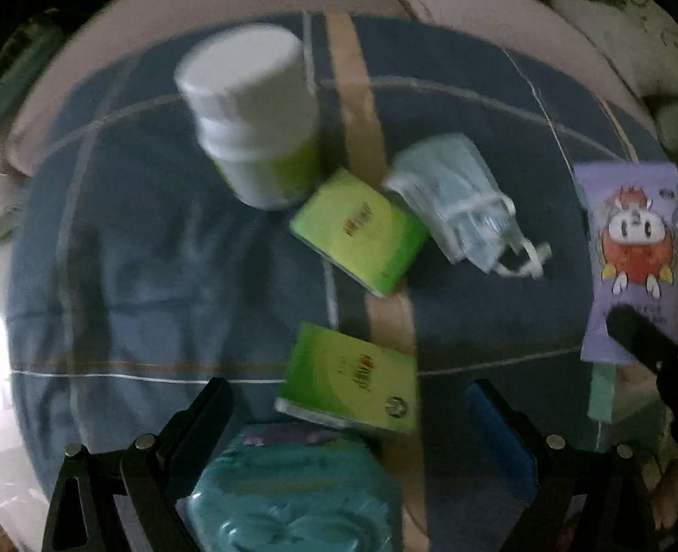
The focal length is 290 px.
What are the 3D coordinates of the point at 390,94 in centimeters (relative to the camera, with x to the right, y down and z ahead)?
(3.9, -14.1, 18.8)

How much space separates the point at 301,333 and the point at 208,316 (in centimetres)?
5.9

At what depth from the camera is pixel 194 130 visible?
17.4 cm

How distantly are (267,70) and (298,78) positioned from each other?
1.7 cm

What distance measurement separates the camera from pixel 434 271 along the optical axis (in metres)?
0.169

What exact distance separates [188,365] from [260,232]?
0.090 metres

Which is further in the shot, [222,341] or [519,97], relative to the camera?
[519,97]

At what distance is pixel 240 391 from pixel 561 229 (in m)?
0.262

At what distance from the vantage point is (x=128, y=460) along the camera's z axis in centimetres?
5.2

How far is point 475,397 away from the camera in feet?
0.310

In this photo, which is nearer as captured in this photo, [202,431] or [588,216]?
[202,431]

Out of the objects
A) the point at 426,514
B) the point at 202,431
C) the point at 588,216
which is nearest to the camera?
the point at 202,431

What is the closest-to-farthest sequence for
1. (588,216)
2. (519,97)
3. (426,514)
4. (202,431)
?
(202,431), (426,514), (588,216), (519,97)

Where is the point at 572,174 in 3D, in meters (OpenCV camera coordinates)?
(0.219, -0.104, 0.194)

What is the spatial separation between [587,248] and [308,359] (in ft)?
0.810

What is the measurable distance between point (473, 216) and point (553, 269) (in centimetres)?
9.2

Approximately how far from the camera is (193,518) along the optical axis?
0.067 meters

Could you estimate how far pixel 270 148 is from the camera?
0.116 meters

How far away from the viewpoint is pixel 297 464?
0.262ft

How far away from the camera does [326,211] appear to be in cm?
15.2

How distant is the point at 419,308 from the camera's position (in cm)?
16.4

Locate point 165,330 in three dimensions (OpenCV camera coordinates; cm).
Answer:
(-10.6, 3.1, 15.1)

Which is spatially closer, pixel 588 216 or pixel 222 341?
pixel 222 341
